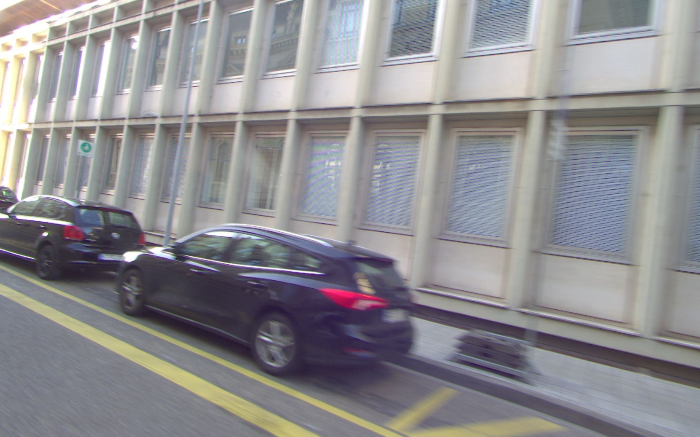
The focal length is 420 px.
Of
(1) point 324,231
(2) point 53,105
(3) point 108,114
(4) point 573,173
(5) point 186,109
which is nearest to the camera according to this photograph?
(4) point 573,173

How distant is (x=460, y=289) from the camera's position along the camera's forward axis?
8.20 meters

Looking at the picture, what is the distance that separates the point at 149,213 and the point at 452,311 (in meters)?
10.5

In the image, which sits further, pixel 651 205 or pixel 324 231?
pixel 324 231

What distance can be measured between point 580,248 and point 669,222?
1294mm

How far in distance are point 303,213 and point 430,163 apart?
12.0ft

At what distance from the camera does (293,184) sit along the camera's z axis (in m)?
10.8

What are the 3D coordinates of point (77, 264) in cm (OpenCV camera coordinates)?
(-466, 75, 715)

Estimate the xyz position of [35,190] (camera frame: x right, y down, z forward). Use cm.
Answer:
(-1432, -124, 1909)

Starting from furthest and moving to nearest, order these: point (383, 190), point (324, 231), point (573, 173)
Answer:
1. point (324, 231)
2. point (383, 190)
3. point (573, 173)

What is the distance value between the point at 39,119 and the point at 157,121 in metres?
9.64

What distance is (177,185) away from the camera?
41.7ft

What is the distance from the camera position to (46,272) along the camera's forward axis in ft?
23.7

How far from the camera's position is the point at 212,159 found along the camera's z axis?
13.0m

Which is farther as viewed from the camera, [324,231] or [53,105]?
[53,105]

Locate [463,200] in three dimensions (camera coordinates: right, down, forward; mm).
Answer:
(2312, -351, 8438)

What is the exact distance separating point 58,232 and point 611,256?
9342mm

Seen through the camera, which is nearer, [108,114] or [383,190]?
[383,190]

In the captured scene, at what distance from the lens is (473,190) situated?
8.36 m

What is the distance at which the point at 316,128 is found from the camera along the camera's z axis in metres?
10.6

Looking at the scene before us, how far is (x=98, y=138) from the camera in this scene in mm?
15939

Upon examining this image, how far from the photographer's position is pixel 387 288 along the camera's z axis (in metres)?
4.48

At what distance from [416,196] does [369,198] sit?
3.85ft
